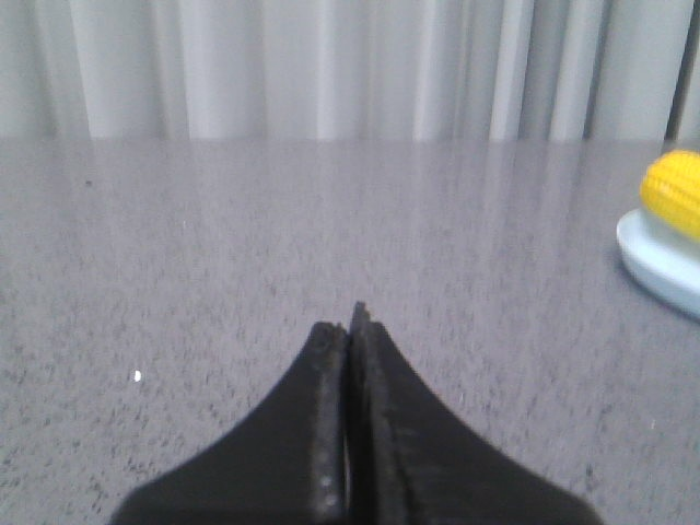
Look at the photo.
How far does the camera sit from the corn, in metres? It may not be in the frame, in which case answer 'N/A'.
0.375 metres

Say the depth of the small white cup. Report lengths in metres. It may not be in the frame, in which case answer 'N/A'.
N/A

